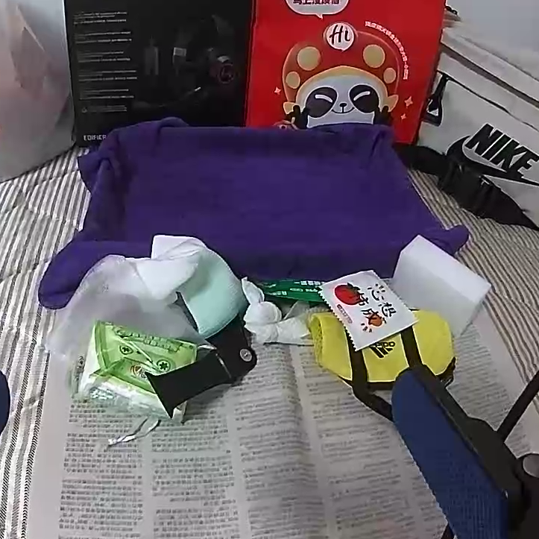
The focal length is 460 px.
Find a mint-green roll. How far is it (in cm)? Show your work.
Position in the image: (210, 297)
Endpoints: (193, 272), (231, 322)
Size in the image = sqrt((231 - 193)**2 + (322 - 272)**2) = 63 px
Physical size ~ 4.6 cm
Depth = focal length * physical size / size in the image = 460 * 4.6 / 63 = 33.6 cm
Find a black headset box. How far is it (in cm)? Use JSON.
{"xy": [157, 48], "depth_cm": 48.5}
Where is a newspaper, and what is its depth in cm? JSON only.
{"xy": [248, 473], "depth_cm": 26.4}
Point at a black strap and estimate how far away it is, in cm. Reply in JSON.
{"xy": [210, 371], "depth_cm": 30.1}
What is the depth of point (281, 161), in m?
0.537
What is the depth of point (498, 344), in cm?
32.9
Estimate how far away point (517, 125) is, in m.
0.438
